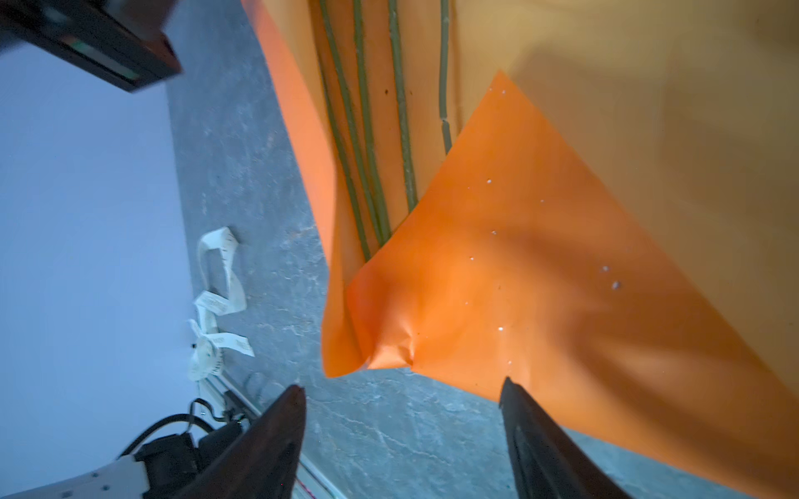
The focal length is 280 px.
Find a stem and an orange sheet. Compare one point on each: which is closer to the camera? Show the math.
Stem: at (409, 169), depth ≈ 18.4 cm
Orange sheet: at (636, 366), depth ≈ 12.0 cm
Compare the depths: 12.0 < 18.4
Closer: orange sheet
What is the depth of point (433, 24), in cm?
16.1
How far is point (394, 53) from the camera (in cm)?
17.9
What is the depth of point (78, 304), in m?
0.51
